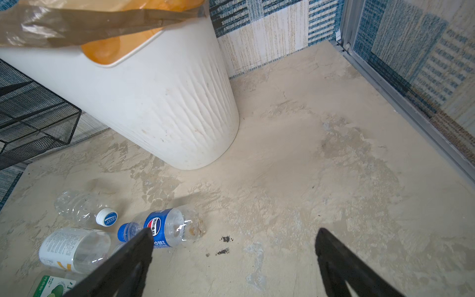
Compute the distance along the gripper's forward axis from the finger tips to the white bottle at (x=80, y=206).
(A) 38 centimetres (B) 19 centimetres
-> B
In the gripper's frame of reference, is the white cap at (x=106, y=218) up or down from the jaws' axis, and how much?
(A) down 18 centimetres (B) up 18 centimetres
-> A
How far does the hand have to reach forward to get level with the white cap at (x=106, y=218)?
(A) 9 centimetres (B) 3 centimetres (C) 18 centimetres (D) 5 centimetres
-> C
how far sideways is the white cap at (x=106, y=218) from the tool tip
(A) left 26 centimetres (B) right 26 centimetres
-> A
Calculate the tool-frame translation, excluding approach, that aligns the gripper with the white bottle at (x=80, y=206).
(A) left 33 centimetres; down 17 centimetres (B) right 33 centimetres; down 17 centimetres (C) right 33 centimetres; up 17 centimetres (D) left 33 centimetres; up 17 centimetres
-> A
